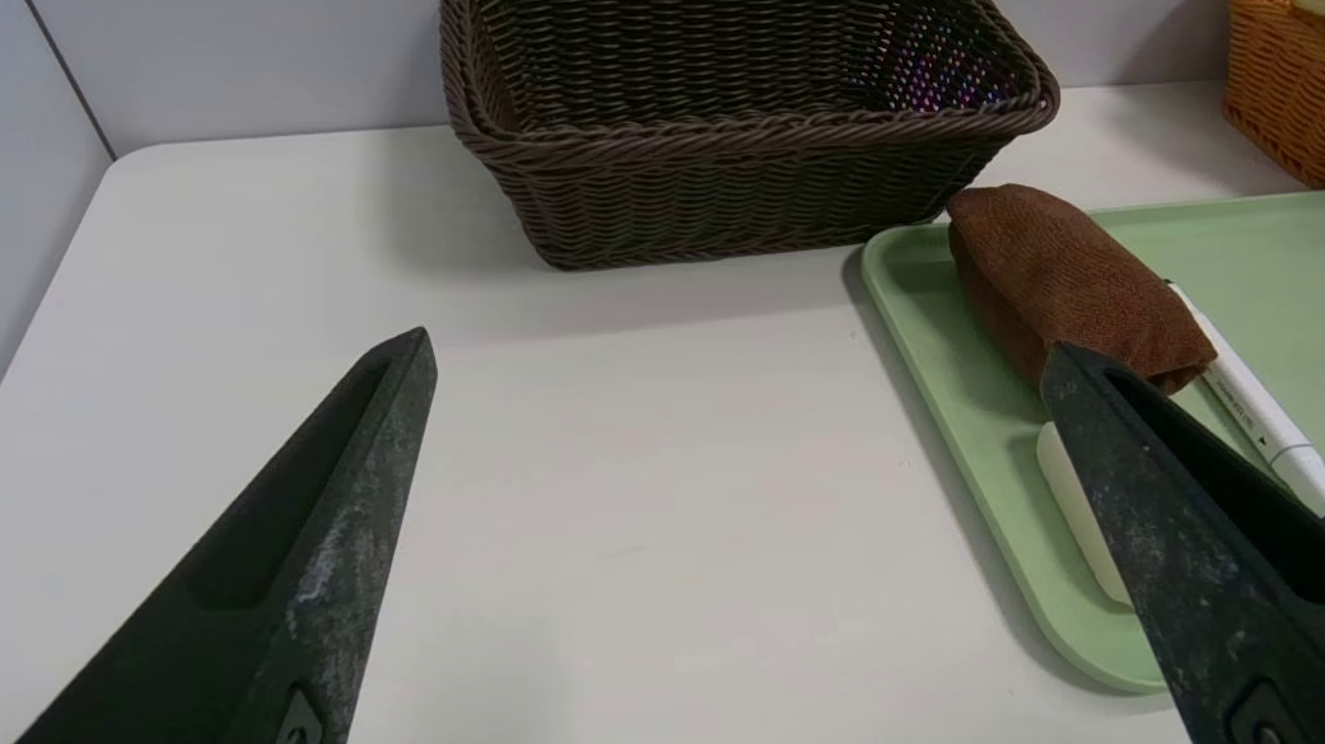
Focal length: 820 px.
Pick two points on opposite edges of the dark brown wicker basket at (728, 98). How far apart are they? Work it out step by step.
Physical size ≈ 29.5 cm
Opposite edges: (451, 118), (1049, 72)
Size in pixels = √((1049 − 451)² + (118 − 72)²) = 600 px
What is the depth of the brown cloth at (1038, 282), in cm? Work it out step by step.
Physical size ≈ 13.4 cm
Opposite edges: (948, 204), (1167, 392)
Size in pixels = √((1167 − 948)² + (392 − 204)²) = 289 px
Depth = focal length × physical size ÷ size in pixels = 820 × 13.4 ÷ 289 = 38.0 cm
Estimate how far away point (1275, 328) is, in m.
0.431
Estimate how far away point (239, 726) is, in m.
0.064
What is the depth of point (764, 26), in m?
0.519
